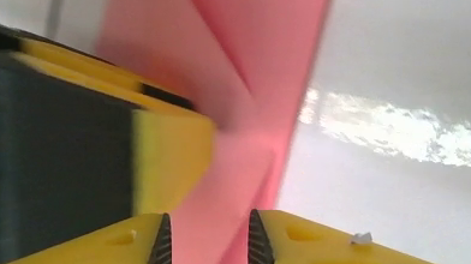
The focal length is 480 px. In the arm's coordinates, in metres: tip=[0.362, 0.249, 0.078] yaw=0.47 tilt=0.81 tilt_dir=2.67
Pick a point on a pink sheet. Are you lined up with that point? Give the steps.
Pink sheet: at (226, 37)
Spot straight below the gripper: (316, 200)
Gap right in the image ≈ -0.028 m
Gap up in the image ≈ 0.055 m
Image right, in the arm's axes = (cos(yaw), sin(yaw)) = (cos(0.47), sin(0.47)) = (0.892, 0.453)
Image up, in the arm's axes = (-sin(yaw), cos(yaw)) = (-0.453, 0.892)
Move = gap right × image right + gap up × image up = -0.028 × (0.892, 0.453) + 0.055 × (-0.453, 0.892) = (-0.050, 0.036) m
Target = tip + move = (0.362, 0.249) + (-0.050, 0.036) = (0.312, 0.285) m
Distance to move = √((-0.050)² + 0.036²) = 0.062 m
Lined up (within 0.02 m)? 0.062 ≥ 0.02, so no
